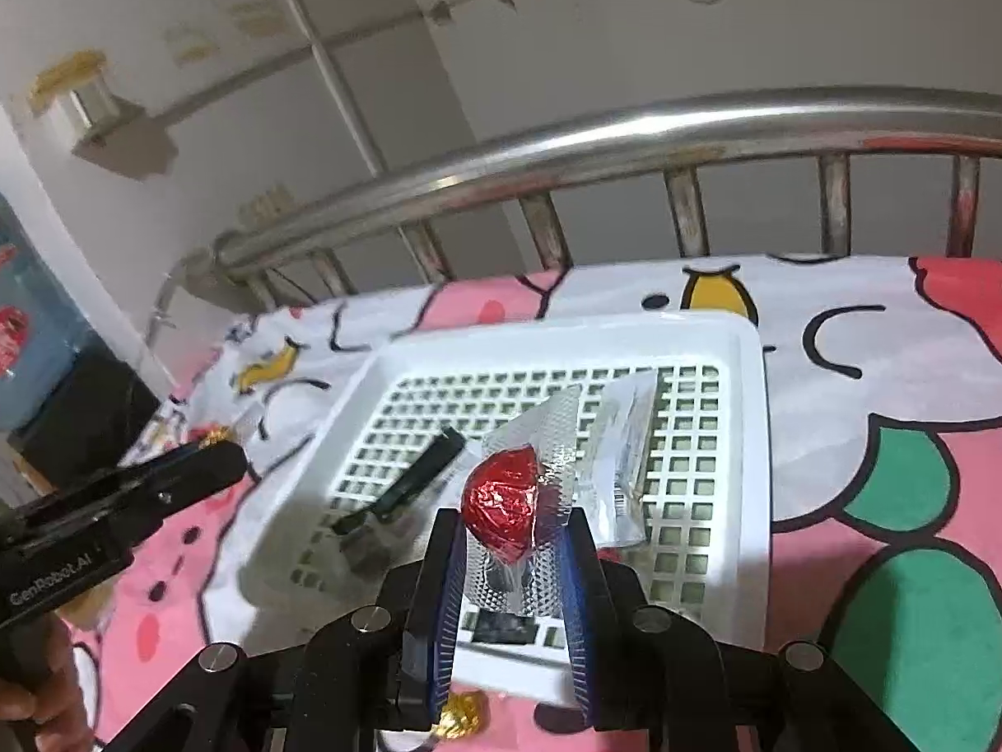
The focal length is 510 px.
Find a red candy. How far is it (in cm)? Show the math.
Pixel: (501, 491)
Edges: (493, 554), (505, 450)
Apparent span = sqrt((505 - 493)^2 + (554 - 450)^2) = 105 px
Actual span: about 2.4 cm
Depth = focal length * actual span / apparent span = 510 * 2.4 / 105 = 11.7 cm
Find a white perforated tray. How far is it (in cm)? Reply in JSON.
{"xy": [702, 565], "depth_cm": 22.8}
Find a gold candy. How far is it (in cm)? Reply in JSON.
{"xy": [464, 714], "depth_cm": 20.8}
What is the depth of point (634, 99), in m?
1.219
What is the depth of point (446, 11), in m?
1.159
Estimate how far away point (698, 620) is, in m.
0.207
